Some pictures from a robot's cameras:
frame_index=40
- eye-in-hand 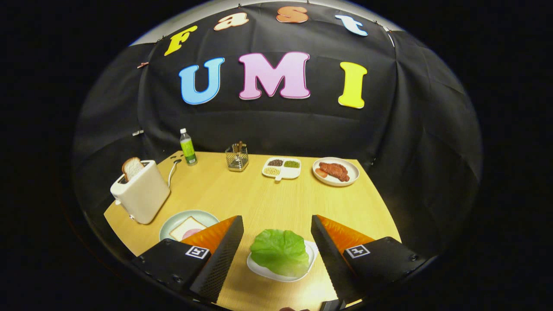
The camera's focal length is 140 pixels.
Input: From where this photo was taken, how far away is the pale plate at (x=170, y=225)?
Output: 27.0 cm
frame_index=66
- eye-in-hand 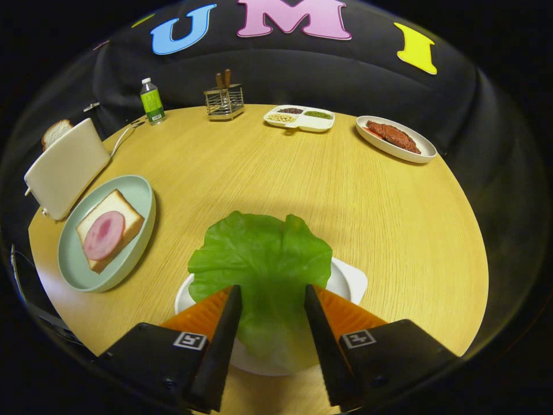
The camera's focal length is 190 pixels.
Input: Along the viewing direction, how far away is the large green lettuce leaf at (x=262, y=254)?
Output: 15.1 cm
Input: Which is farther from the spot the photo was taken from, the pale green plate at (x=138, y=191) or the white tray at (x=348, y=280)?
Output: the pale green plate
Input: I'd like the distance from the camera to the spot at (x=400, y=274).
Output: 15.1 cm
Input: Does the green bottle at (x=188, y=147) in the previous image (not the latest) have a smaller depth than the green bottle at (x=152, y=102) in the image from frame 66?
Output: no
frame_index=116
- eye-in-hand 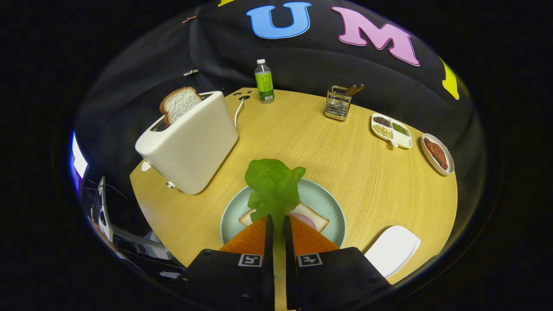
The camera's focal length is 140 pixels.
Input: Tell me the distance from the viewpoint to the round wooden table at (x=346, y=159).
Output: 30.6 cm
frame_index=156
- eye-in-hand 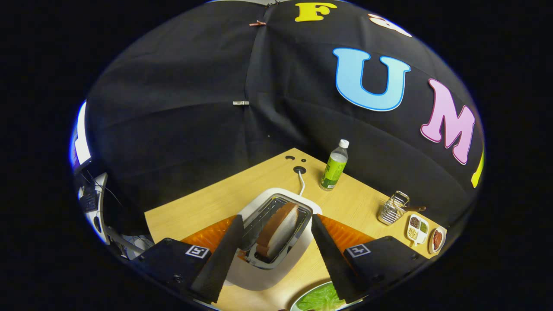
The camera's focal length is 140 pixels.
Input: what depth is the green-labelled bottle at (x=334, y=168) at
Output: 45.0 cm
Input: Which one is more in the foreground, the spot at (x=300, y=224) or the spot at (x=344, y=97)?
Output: the spot at (x=300, y=224)
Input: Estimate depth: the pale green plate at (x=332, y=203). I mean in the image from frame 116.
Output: 21.6 cm
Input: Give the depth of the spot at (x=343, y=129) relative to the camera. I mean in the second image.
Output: 38.4 cm
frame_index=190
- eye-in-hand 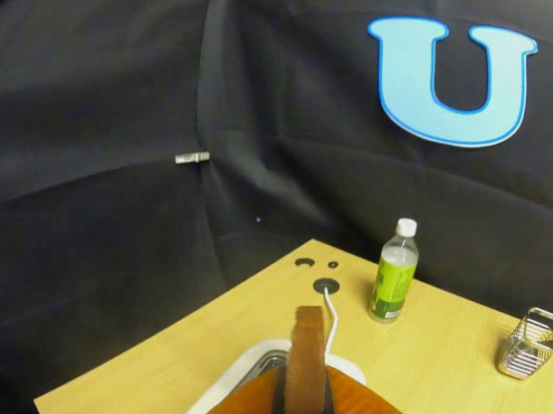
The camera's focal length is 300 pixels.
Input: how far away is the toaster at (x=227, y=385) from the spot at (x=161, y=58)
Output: 81.5 cm
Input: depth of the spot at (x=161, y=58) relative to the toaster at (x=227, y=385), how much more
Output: 46.1 cm
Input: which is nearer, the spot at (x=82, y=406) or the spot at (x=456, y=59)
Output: the spot at (x=82, y=406)
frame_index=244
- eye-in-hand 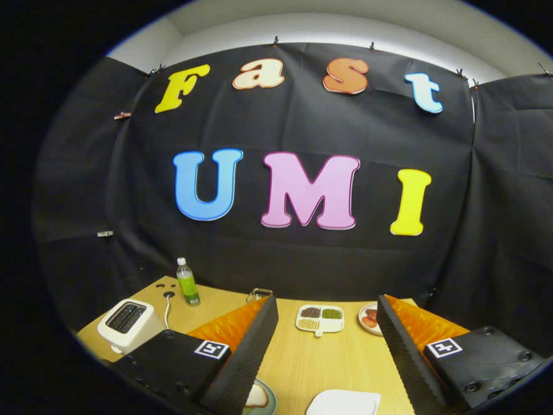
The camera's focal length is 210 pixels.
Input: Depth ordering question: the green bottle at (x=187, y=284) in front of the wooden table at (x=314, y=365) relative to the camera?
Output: no
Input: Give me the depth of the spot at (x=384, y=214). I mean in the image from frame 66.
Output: 20.8 cm
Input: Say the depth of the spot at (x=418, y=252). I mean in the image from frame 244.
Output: 69.1 cm
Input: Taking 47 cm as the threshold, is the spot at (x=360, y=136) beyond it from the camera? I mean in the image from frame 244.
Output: yes
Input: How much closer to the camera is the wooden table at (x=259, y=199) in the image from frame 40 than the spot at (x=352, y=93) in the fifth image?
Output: 16.6 cm
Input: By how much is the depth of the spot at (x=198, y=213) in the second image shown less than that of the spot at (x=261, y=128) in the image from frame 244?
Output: 54.0 cm
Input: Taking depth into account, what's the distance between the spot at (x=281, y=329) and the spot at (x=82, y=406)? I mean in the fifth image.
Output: 38.4 cm
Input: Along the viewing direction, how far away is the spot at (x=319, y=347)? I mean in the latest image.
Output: 43.9 cm
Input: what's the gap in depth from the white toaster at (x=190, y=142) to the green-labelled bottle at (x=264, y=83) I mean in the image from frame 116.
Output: 23.2 cm
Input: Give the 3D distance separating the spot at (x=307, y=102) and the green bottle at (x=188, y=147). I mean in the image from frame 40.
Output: 64.8 cm
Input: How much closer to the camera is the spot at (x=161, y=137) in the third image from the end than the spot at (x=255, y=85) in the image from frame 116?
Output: 24.2 cm
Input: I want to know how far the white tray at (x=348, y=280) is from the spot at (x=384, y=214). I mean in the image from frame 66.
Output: 11.5 cm
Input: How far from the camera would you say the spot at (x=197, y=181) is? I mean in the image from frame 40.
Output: 52.1 cm
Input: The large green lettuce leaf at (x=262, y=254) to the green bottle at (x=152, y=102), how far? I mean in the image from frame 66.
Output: 64.2 cm
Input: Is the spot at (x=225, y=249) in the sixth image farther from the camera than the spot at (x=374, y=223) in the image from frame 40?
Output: yes
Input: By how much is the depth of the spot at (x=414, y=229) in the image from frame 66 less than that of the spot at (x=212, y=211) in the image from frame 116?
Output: 5.1 cm
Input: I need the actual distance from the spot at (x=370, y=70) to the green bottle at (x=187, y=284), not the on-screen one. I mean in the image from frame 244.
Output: 123.3 cm
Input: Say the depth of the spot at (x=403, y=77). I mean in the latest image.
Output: 62.3 cm
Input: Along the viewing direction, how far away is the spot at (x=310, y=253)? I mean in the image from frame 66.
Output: 15.0 cm
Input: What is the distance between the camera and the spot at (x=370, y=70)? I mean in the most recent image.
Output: 65.1 cm
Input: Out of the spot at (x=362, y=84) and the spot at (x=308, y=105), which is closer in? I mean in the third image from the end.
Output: the spot at (x=362, y=84)
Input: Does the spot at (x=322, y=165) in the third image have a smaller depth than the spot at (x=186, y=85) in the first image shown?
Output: yes
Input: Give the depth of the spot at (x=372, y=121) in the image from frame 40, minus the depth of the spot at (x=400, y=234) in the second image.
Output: 46.2 cm
